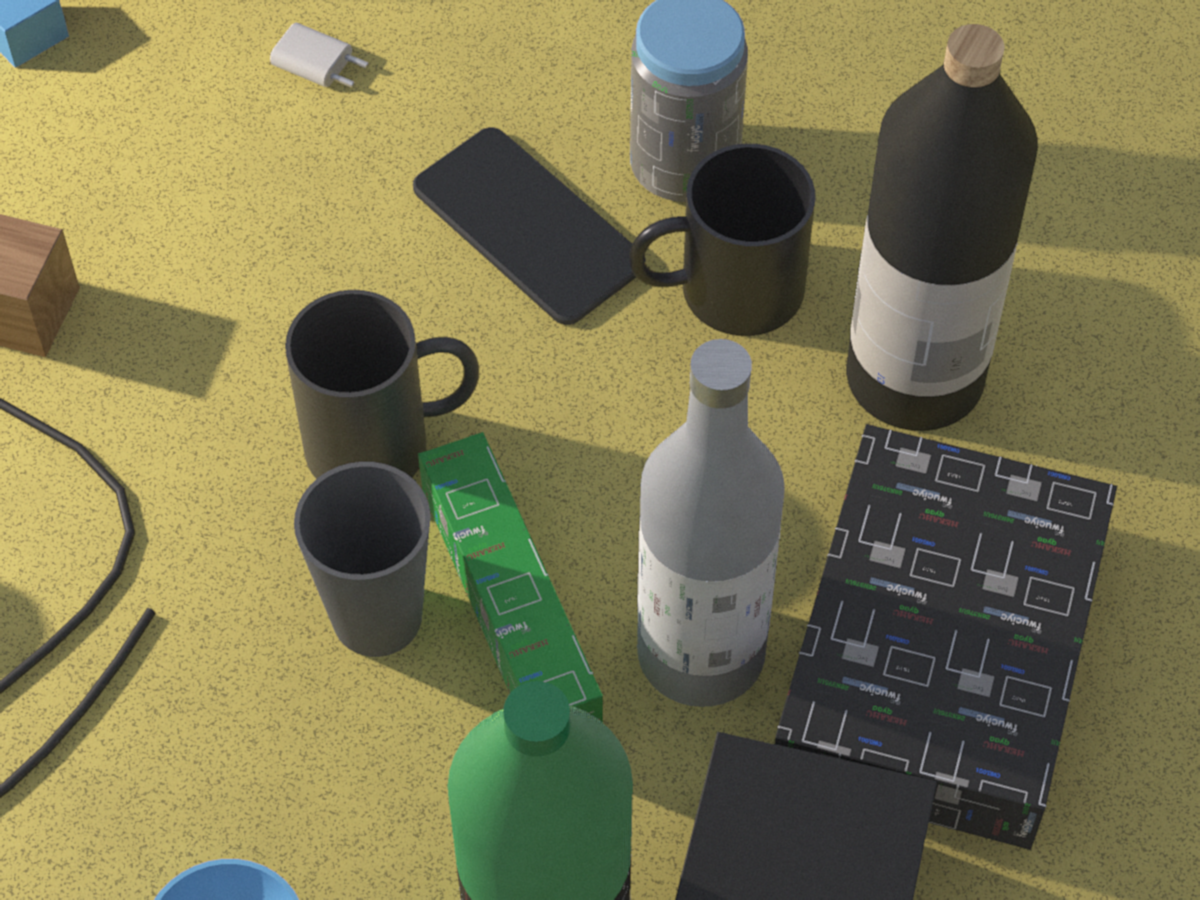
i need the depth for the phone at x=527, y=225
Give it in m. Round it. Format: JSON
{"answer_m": 1.7}

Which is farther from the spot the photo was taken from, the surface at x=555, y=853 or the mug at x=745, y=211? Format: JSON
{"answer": "mug at x=745, y=211"}

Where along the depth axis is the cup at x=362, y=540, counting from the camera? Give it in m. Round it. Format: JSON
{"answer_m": 1.5}

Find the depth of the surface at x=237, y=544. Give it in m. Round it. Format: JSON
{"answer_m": 1.6}

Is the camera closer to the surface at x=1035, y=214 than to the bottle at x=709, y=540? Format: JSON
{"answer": false}

